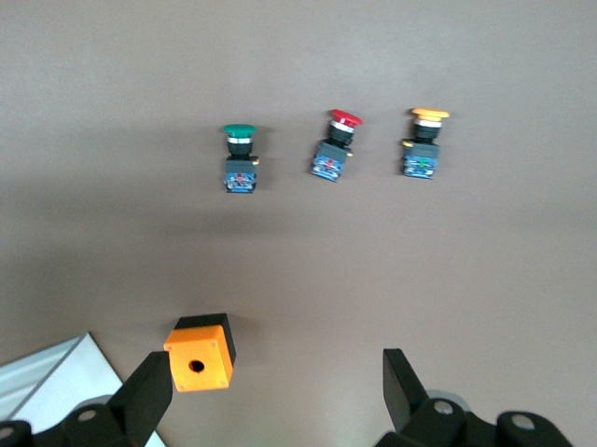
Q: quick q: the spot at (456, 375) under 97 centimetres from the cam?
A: yep
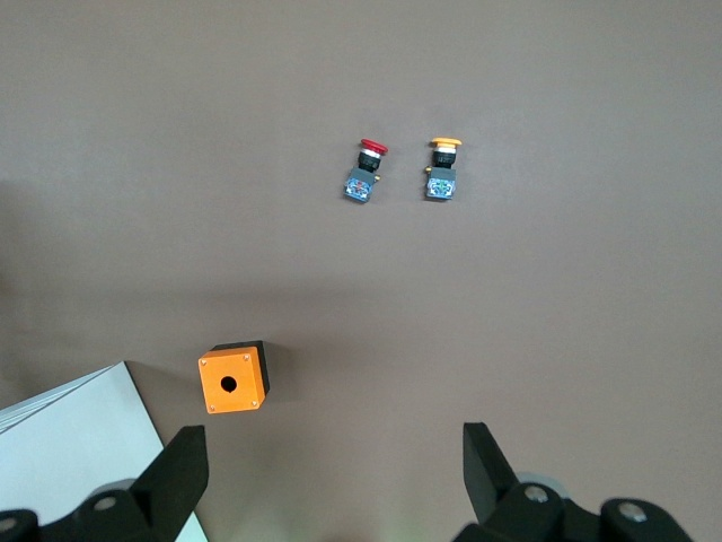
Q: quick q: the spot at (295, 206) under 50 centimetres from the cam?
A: nope
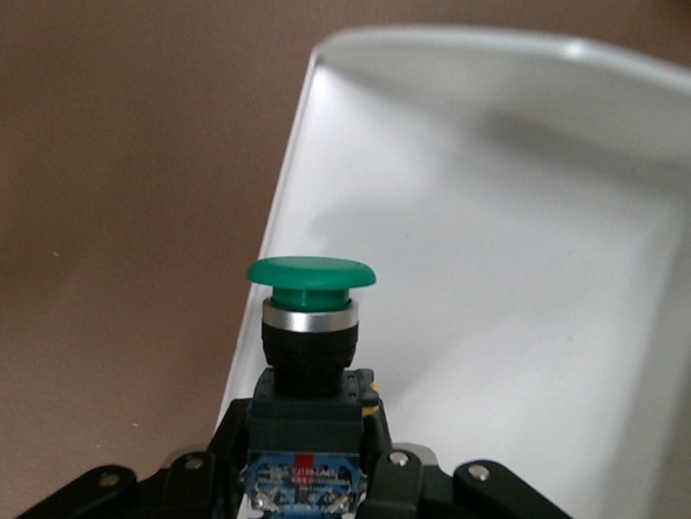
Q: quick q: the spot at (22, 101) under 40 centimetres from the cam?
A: yep
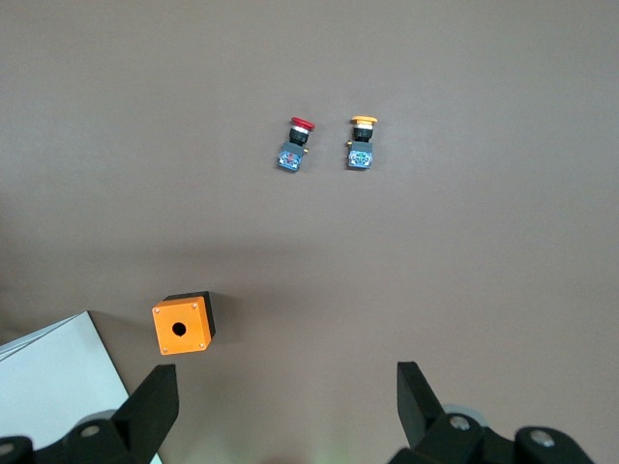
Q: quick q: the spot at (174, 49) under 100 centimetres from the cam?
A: yep
